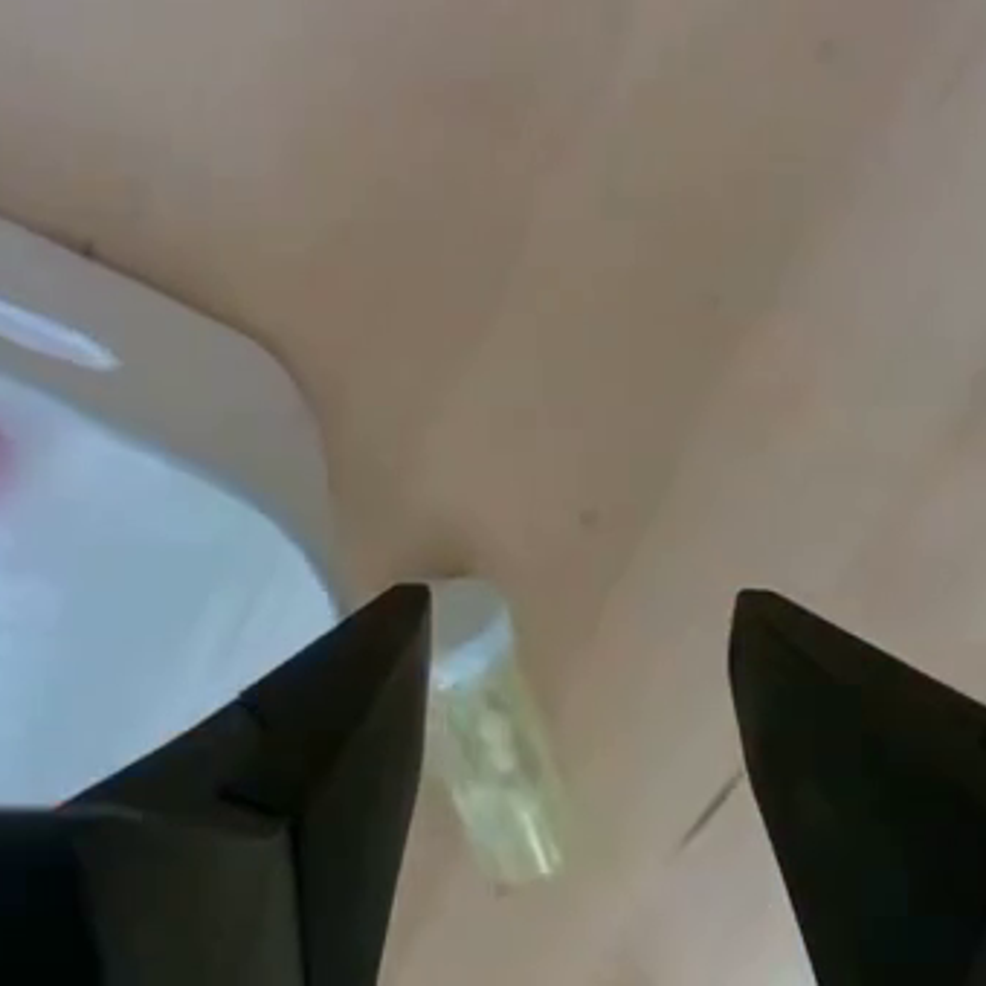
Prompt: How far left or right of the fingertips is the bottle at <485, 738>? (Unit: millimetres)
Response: left 13 millimetres

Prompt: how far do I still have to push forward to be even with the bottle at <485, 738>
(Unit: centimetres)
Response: 7.3 centimetres

